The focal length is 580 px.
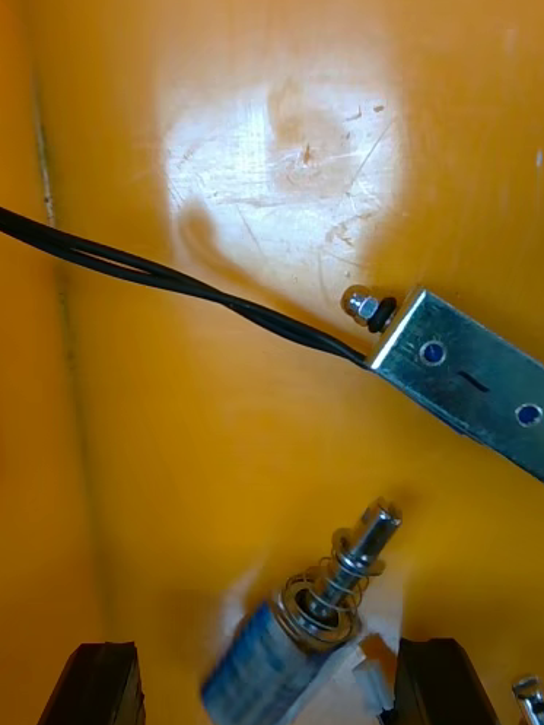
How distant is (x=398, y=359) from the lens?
80 mm

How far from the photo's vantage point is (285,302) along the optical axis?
9.9cm

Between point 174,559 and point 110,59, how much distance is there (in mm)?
93

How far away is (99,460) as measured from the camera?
0.116m

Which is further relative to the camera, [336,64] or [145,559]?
[145,559]

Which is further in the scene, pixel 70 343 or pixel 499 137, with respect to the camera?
pixel 70 343

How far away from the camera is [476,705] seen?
8.2 cm

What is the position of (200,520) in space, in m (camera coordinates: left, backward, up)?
(0.014, -0.112, -0.031)

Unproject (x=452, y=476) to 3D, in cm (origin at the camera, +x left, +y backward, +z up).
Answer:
(-3.1, -9.8, -2.0)

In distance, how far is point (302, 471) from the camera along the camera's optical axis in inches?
4.11

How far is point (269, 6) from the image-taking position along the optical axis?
0.294ft

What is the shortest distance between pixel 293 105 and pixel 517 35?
0.109ft

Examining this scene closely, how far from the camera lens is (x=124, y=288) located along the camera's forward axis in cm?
10.6

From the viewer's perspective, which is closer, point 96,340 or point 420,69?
point 420,69

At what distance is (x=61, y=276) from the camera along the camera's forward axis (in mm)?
109

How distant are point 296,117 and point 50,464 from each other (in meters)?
0.076

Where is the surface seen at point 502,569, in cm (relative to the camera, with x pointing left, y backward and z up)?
(-4.1, -9.9, -3.6)

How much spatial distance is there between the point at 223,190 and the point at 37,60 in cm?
4.0

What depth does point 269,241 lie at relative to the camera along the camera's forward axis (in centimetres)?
9.7

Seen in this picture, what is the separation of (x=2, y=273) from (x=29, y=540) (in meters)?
0.048
